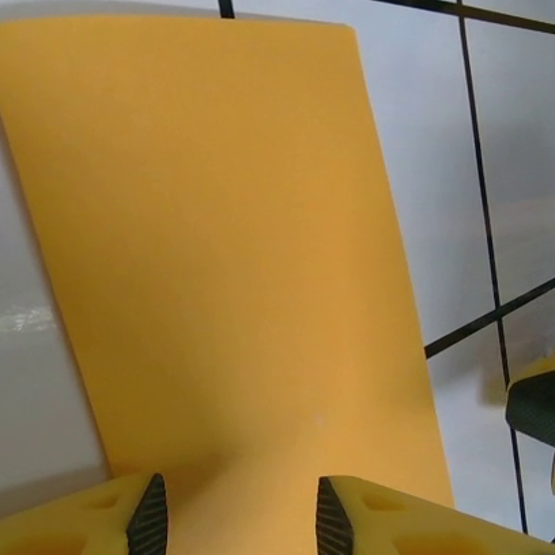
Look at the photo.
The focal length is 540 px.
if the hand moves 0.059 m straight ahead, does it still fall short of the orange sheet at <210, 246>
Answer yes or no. no
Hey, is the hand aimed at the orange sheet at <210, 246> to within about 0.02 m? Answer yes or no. no
